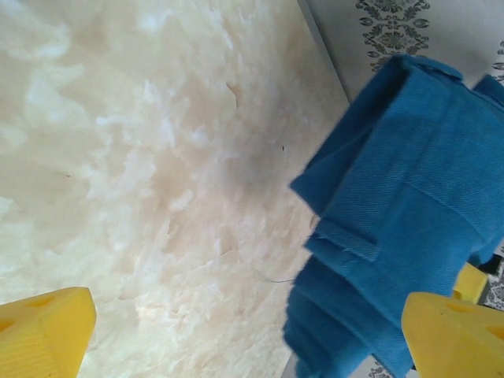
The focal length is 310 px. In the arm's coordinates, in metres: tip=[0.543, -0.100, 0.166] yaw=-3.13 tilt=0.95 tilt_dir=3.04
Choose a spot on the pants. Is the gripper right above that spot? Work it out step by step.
Pants: pixel (402, 198)
Going straight down, the gripper lands at: (35, 173)
Gap right in the image: about 0.170 m
Gap up in the image: about -0.043 m
Image right, in the arm's axes = (cos(yaw), sin(yaw)) = (cos(-3.13), sin(-3.13)) = (-1.000, -0.012)
Image up, in the arm's axes = (-sin(yaw), cos(yaw)) = (0.012, -1.000)
Move = gap right * image right + gap up * image up = 0.170 * (-1.000, -0.012) + (-0.043) * (0.012, -1.000) = (-0.171, 0.041) m
Target = tip + move = (0.543, -0.100) + (-0.171, 0.041) = (0.372, -0.059) m
Length of the move = sqrt((-0.171)^2 + 0.041^2) = 0.176 m
Lined up (within 0.02 m)? 0.176 >= 0.02, so no
